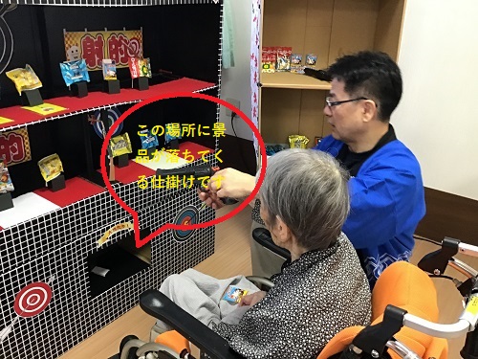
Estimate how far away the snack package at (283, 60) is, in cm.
232.0
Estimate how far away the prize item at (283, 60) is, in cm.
232.0
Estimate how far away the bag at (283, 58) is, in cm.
232.0
